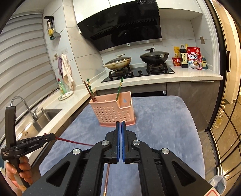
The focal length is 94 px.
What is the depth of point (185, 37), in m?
0.808
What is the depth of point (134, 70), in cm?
107.5
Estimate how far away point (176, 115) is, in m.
0.393
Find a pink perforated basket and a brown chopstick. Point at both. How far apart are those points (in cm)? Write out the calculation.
Pink perforated basket: pixel (111, 114), depth ~ 41.5 cm
Brown chopstick: pixel (106, 179), depth ~ 22.4 cm
Gap in the image plane ~ 19.9 cm
Depth gap = 41.5 - 22.4 = 19.1 cm
Distance = sqrt(gap in the image plane**2 + depth gap**2) = sqrt(19.9**2 + 19.1**2) = 27.6 cm
